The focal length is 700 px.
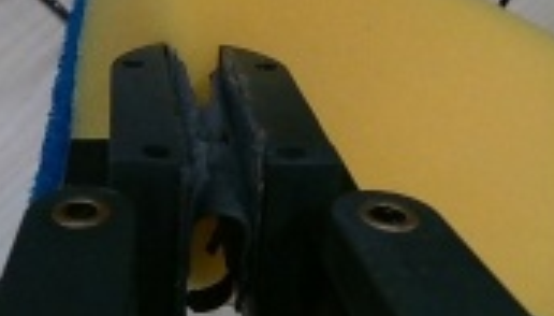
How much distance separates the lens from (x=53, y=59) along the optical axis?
0.30 meters

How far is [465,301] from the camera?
66 mm

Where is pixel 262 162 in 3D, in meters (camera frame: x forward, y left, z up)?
(0.082, 0.002, 0.000)

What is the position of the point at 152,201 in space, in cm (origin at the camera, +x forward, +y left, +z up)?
(7.9, 1.4, -0.5)

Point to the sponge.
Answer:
(355, 40)

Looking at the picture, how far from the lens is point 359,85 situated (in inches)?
5.89

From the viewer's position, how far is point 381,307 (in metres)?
0.07

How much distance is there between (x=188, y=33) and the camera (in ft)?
0.41

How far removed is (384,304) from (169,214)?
0.087 ft

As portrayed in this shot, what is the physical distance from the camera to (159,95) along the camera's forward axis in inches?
3.68

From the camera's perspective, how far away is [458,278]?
69mm

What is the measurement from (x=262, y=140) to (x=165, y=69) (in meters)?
0.03

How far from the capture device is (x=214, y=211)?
89 millimetres
